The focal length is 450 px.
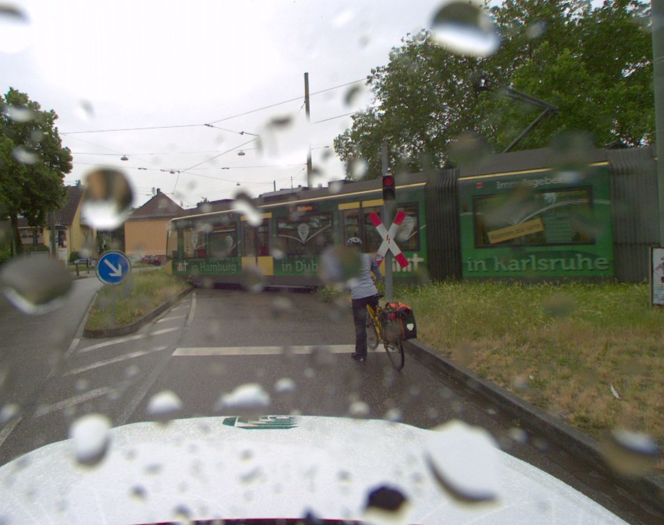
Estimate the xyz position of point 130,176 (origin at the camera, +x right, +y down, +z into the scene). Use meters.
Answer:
(-3.99, -1.66, 8.20)

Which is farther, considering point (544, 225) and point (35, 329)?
point (544, 225)

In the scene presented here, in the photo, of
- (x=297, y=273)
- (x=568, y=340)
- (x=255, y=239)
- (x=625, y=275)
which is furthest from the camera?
(x=255, y=239)

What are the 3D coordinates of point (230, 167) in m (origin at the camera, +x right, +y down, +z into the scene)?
(-5.67, -5.04, 23.52)

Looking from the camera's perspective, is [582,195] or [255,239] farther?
[255,239]

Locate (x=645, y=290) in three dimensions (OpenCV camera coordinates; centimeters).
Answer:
(491, 43, 835)

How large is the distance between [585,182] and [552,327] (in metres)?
5.28

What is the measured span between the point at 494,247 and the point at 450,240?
1002mm

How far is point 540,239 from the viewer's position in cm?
1108

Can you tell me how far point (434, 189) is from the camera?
1195 cm

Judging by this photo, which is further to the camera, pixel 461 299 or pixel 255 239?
pixel 255 239

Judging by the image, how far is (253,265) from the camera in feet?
51.5

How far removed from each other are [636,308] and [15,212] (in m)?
29.2

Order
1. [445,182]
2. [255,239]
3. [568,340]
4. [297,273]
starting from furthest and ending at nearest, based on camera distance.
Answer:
[255,239]
[297,273]
[445,182]
[568,340]

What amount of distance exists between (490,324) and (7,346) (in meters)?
7.87

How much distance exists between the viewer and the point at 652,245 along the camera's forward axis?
790cm

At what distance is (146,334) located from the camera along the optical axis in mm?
8054

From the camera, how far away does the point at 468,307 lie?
25.0 ft

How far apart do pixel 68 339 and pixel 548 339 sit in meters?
7.74

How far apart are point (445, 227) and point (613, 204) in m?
3.32

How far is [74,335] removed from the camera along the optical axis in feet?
25.5

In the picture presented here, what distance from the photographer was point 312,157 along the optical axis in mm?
26412

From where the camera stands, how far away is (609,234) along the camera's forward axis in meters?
10.8
